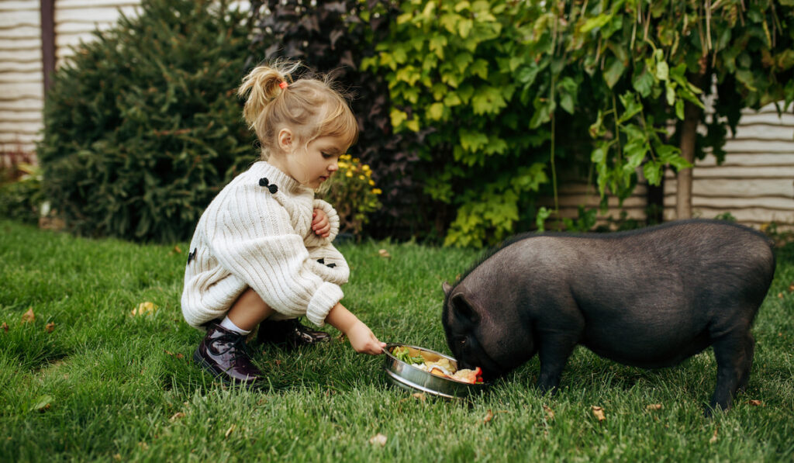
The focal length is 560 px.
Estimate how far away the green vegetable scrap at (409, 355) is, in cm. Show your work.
Opposite edges: (391, 350), (424, 361)
Physical span: about 14.7 cm
Span in pixels = sqrt((424 - 391)^2 + (361 - 350)^2) = 35 px
Depth = focal length * physical span / span in pixels = 560 * 14.7 / 35 = 235.2 cm
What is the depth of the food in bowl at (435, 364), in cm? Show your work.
Opposite edges: (389, 349), (482, 379)
Physical span: about 41.3 cm
Span in pixels = sqrt((482 - 389)^2 + (379 - 349)^2) = 98 px
Depth = focal length * physical span / span in pixels = 560 * 41.3 / 98 = 236.0 cm
